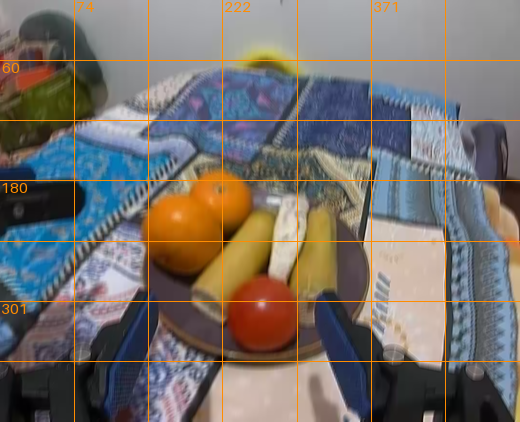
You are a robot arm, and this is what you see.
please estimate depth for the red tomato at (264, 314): 17.1 centimeters
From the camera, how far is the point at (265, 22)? 108.9 centimeters
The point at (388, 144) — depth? 40.9 centimeters
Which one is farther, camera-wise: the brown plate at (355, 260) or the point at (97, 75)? the point at (97, 75)
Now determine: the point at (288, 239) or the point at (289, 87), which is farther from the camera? the point at (289, 87)
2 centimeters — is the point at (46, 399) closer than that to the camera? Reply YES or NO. NO
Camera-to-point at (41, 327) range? 19.8 centimeters
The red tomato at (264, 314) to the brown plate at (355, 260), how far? 11.2 centimeters
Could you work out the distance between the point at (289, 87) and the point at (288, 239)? 41.8 centimeters
